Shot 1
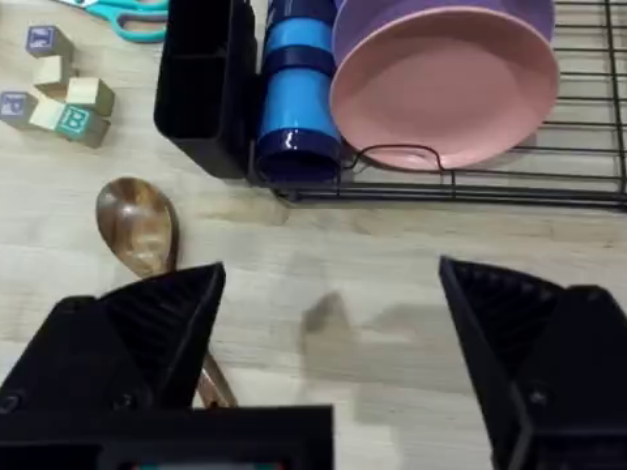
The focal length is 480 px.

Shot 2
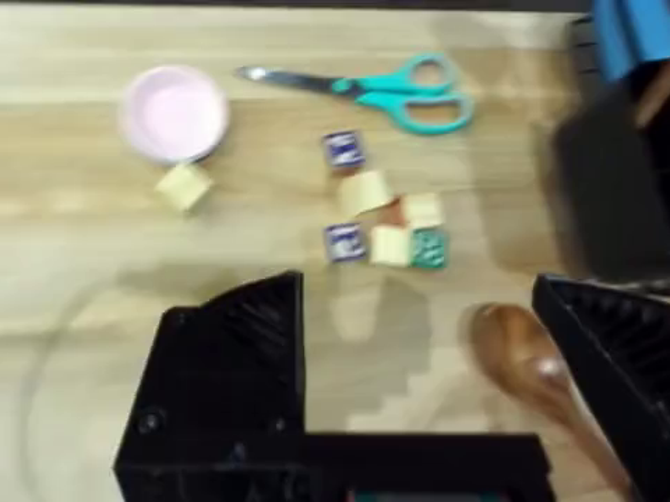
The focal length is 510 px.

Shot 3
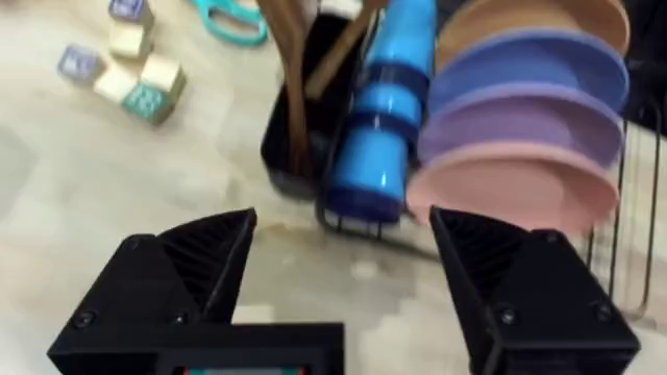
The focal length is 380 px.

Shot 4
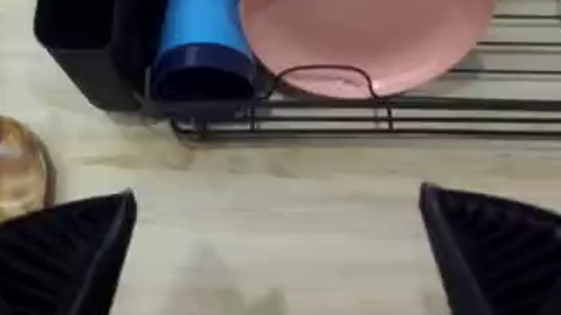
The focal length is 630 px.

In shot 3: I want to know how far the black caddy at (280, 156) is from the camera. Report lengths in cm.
36.2
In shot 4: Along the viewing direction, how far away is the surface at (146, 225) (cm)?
49.2
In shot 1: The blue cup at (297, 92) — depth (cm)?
40.7
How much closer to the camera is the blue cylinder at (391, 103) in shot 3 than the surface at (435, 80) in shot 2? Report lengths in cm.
12.7
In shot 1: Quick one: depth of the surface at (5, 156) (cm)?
51.4
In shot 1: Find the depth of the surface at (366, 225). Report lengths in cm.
47.0
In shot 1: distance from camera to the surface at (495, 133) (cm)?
42.0
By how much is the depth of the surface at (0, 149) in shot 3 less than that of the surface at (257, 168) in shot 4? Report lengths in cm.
14.7
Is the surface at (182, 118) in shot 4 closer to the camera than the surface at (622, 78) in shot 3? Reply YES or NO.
NO
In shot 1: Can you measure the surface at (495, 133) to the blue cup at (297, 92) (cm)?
17.9
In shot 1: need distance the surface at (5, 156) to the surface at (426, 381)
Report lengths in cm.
48.8
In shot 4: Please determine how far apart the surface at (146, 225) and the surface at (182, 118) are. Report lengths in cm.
8.9
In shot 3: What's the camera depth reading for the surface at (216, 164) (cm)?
40.7
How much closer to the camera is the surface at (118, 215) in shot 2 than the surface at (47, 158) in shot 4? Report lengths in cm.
11.0
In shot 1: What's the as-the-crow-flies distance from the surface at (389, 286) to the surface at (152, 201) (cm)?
24.6
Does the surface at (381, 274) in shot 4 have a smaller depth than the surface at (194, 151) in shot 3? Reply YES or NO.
NO
